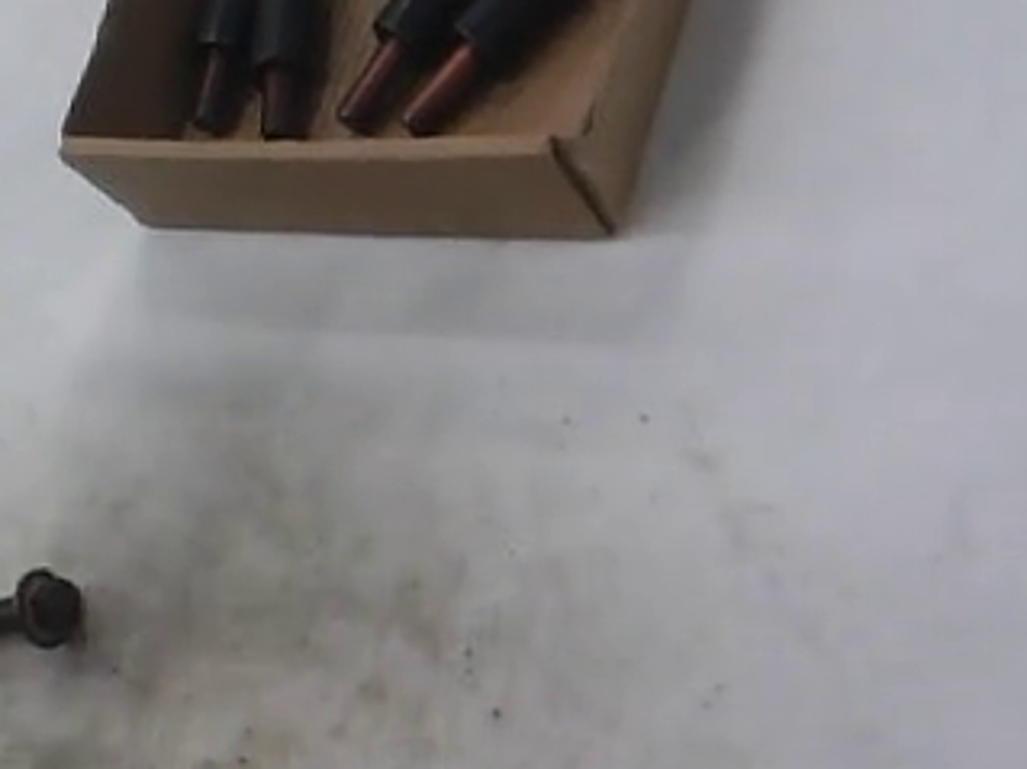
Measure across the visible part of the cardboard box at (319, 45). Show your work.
Physical span ~ 16.2 cm
Endpoints: (94, 45), (677, 45)
Span in pixels = 677 - 94 = 583 px
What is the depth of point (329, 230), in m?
0.420
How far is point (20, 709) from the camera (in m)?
0.412
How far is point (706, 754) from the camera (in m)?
0.323
